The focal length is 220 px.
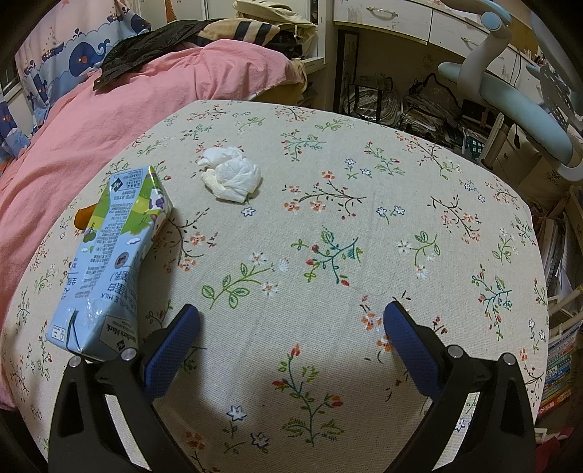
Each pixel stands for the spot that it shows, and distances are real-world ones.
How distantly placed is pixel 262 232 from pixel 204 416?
116 mm

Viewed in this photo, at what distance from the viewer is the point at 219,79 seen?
0.34 metres

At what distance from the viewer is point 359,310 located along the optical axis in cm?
11.4

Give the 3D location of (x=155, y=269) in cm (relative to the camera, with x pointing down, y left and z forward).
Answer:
(1.6, 9.0, 12.9)

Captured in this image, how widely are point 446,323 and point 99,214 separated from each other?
0.23m

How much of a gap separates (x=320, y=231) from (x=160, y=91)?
380 millimetres

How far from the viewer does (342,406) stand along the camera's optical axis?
0.281ft

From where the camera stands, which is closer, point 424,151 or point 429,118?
point 424,151

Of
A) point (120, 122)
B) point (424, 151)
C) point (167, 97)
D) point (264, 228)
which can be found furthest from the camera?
point (167, 97)

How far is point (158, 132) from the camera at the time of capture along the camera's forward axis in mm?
235

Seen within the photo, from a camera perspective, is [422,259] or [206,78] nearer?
[422,259]

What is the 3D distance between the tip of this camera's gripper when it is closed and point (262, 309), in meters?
0.02

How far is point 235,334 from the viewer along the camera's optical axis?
10.7 centimetres

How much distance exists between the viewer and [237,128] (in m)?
0.22

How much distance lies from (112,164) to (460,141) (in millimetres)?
1452

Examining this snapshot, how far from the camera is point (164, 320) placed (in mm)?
110

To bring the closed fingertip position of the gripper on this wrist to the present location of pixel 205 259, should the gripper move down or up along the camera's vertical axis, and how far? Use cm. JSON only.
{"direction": "up", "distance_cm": 2.7}

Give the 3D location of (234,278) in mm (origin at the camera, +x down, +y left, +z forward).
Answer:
(20, 33, 126)

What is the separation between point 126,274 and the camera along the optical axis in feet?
0.28

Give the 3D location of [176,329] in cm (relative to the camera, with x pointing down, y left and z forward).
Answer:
(3.7, 5.0, 8.4)

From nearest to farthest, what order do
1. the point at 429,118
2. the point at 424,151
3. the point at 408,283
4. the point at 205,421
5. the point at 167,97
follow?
the point at 205,421, the point at 408,283, the point at 424,151, the point at 167,97, the point at 429,118

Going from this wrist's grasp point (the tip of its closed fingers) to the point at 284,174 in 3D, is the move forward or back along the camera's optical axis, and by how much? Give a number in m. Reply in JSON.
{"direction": "forward", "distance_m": 0.046}

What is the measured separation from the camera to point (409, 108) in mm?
955

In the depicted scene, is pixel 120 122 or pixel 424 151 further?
pixel 120 122

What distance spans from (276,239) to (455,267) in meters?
0.13

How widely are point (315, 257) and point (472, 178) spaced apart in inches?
7.93

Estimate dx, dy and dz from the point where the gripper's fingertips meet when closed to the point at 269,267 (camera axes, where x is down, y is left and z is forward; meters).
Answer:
(-0.023, 0.014, 0.001)
